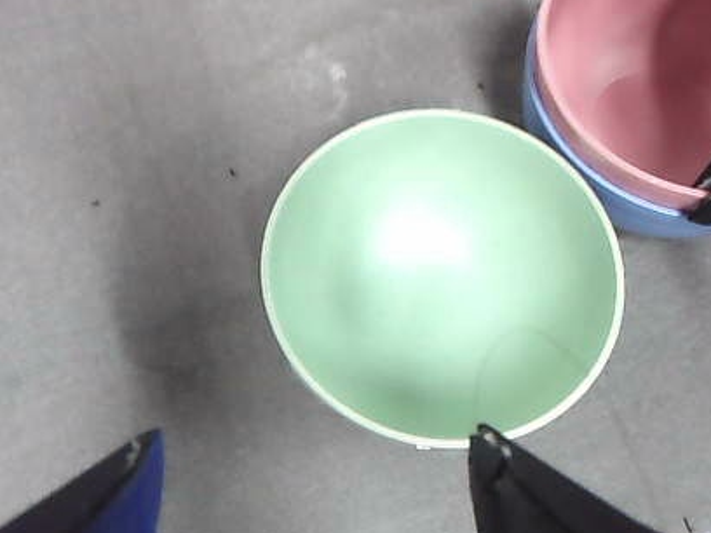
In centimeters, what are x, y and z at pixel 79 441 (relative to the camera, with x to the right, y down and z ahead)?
(-13.2, 8.4, 37.1)

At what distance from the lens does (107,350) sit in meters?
0.387

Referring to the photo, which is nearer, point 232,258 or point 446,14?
point 232,258

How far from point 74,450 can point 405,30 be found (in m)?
0.291

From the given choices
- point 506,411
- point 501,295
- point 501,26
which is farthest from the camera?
point 501,26

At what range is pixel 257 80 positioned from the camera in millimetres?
445

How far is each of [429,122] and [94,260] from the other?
0.604 ft

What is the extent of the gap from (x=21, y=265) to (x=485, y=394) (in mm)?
241

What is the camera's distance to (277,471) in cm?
37.1

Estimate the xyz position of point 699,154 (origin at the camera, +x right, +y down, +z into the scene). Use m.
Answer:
(0.176, -0.057, 0.419)

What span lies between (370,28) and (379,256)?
147 millimetres

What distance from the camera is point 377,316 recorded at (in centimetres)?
38.9

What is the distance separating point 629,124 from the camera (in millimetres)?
434

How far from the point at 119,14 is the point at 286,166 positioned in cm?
13.8

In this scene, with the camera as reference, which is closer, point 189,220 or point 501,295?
point 501,295

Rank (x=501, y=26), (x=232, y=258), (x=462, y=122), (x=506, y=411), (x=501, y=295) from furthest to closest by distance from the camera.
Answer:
(x=501, y=26) > (x=232, y=258) > (x=501, y=295) > (x=462, y=122) > (x=506, y=411)

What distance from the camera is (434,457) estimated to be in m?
0.377

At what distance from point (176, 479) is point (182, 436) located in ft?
0.067

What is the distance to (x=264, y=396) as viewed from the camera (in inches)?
15.09

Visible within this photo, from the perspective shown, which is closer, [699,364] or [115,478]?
[115,478]

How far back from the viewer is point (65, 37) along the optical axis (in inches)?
17.72

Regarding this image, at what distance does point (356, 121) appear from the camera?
439 millimetres

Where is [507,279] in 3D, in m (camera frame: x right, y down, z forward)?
(0.073, 0.006, 0.382)
